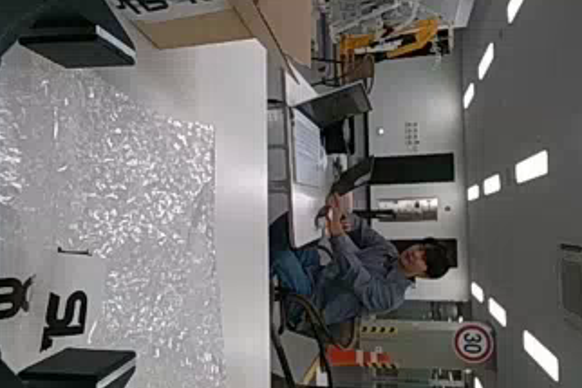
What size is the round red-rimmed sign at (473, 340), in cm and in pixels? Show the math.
True size ≈ 46.7 cm
Edge pixels: (473, 323), (473, 363)
Size in pixels = 363 - 323 = 40 px
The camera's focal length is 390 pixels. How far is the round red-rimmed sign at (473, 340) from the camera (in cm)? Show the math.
Distance from the camera = focal length * true size / size in pixels = 390 * 46.7 / 40 = 455.3 cm
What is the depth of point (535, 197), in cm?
504.7
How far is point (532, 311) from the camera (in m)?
5.24
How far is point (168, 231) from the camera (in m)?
0.31
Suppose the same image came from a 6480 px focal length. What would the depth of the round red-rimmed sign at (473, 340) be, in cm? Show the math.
Distance from the camera = focal length * true size / size in pixels = 6480 * 46.7 / 40 = 7565.4 cm
